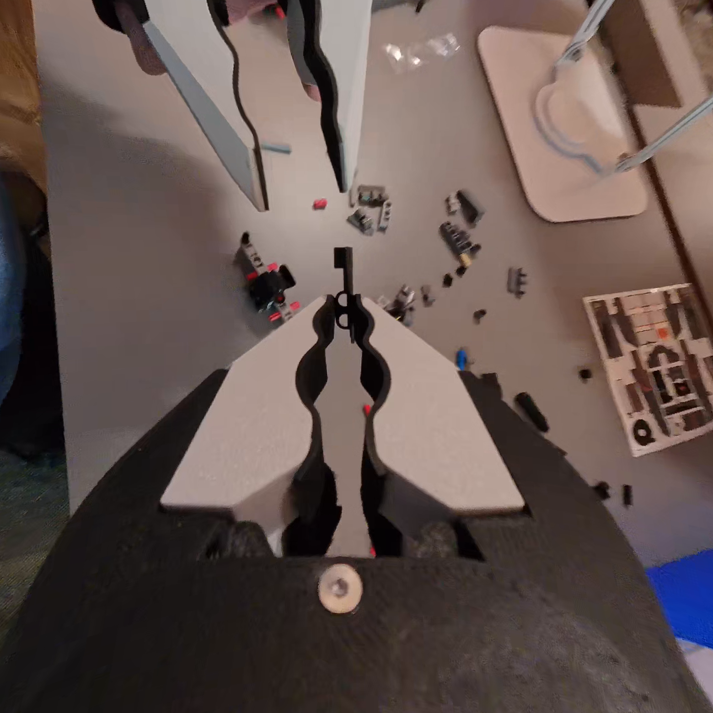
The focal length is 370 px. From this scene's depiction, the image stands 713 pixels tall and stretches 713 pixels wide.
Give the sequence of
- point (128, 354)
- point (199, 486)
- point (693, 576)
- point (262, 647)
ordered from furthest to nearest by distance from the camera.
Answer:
point (693, 576)
point (128, 354)
point (199, 486)
point (262, 647)

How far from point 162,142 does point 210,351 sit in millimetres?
157

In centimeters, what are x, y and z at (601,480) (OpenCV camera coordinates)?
(20.8, 10.3, 32.9)

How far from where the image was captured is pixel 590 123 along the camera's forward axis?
38.8 centimetres

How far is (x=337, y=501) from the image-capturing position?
10.08 inches

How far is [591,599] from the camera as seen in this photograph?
0.182 ft

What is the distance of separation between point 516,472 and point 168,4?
0.16 metres

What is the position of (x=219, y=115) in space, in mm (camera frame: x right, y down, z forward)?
(-47, -83, 119)

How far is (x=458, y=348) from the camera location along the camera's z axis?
0.31m

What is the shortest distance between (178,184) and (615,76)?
1.736 ft

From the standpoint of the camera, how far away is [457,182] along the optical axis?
33.3 centimetres

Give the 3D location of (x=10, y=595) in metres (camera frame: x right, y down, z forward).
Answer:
(-0.881, 0.598, 0.947)

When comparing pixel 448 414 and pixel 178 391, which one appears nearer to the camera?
pixel 448 414

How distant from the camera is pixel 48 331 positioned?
1.160 ft

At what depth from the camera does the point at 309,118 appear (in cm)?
29.5

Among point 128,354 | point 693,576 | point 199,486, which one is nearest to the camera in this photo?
point 199,486

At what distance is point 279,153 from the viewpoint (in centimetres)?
28.1

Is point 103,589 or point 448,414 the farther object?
point 448,414

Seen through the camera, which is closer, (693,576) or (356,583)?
(356,583)

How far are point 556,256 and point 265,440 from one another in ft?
1.22

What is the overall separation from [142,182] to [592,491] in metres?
0.30

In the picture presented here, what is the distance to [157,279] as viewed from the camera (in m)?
0.24

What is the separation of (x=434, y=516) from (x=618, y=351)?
0.38 m
